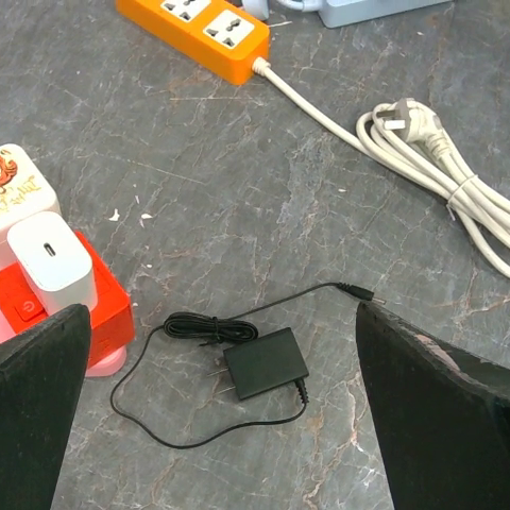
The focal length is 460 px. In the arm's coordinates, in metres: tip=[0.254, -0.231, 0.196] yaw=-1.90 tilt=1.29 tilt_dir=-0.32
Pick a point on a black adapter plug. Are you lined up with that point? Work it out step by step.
Black adapter plug: at (265, 361)
Where the gripper would land if it went straight down: (234, 383)
Offset right in the image ≈ 0.021 m
Offset up in the image ≈ 0.013 m
Image right, in the arm's axes = (cos(yaw), sin(yaw)) = (cos(-1.90), sin(-1.90)) = (-0.323, -0.946)
Image up, in the arm's axes = (-sin(yaw), cos(yaw)) = (0.946, -0.323)
Move = offset right * image right + offset up * image up = 0.021 * (-0.323, -0.946) + 0.013 * (0.946, -0.323) = (0.006, -0.024) m
Goal = tip + move = (0.254, -0.231) + (0.006, -0.024) = (0.260, -0.255) m
Distance to move = sqrt(0.006^2 + (-0.024)^2) = 0.025 m
Lined up (within 0.02 m)? 0.025 >= 0.02, so no
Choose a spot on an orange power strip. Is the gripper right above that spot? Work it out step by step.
Orange power strip: at (205, 27)
Where the gripper would land if it went straight down: (234, 383)
Offset right in the image ≈ -0.020 m
Offset up in the image ≈ 0.299 m
Image right, in the arm's axes = (cos(yaw), sin(yaw)) = (cos(-1.90), sin(-1.90)) = (-0.323, -0.946)
Image up, in the arm's axes = (-sin(yaw), cos(yaw)) = (0.946, -0.323)
Move = offset right * image right + offset up * image up = -0.020 * (-0.323, -0.946) + 0.299 * (0.946, -0.323) = (0.289, -0.078) m
Goal = tip + move = (0.254, -0.231) + (0.289, -0.078) = (0.543, -0.309) m
Distance to move = sqrt(0.289^2 + (-0.078)^2) = 0.299 m
Lined up (within 0.02 m)? 0.299 >= 0.02, so no
